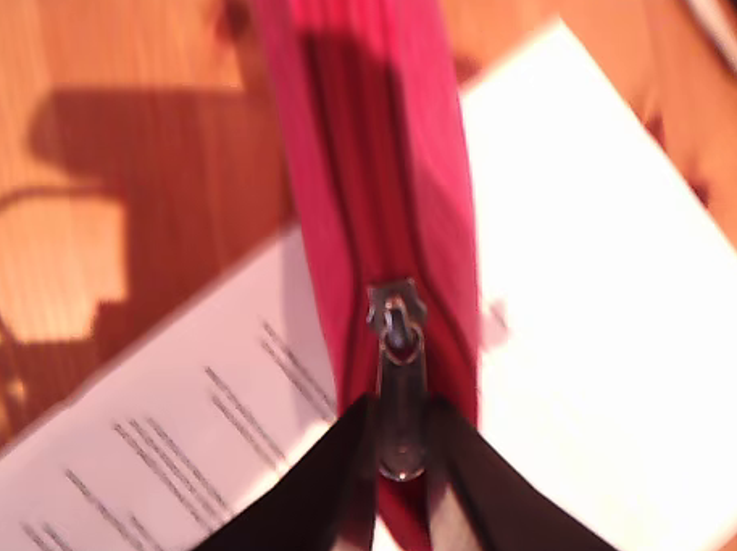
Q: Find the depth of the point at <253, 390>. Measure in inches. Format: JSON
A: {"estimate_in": 10.4}
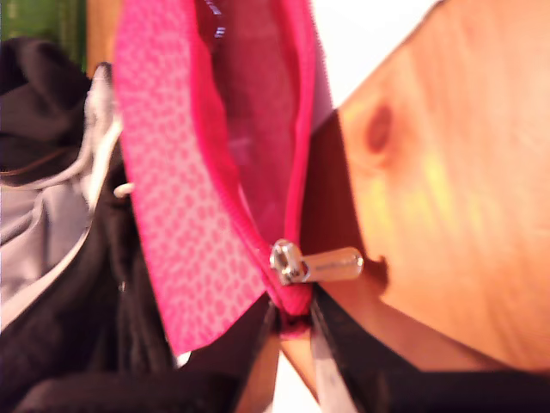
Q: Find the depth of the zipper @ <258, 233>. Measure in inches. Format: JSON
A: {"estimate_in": 4.9}
